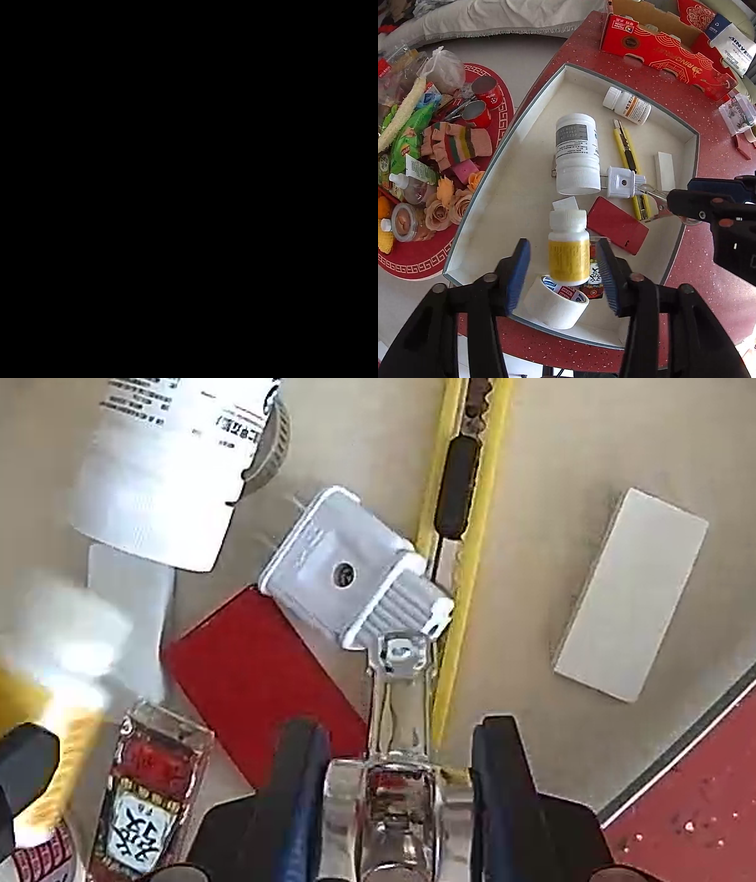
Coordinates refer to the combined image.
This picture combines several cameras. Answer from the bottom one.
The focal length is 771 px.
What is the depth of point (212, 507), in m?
0.17
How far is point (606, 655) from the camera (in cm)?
18.6
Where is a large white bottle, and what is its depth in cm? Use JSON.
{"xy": [194, 402], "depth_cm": 16.0}
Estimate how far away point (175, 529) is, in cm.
16.5
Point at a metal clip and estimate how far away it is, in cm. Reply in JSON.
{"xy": [400, 788], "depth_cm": 11.4}
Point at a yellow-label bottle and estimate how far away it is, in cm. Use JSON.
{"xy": [32, 689], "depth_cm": 17.8}
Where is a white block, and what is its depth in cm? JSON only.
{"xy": [632, 595], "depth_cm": 18.5}
